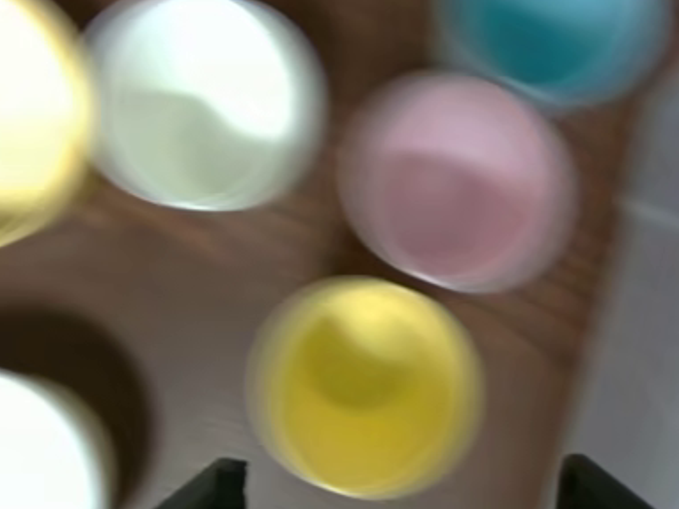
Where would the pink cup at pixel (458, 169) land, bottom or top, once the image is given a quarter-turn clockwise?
Bottom
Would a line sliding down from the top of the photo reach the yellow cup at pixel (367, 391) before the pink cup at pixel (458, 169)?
No
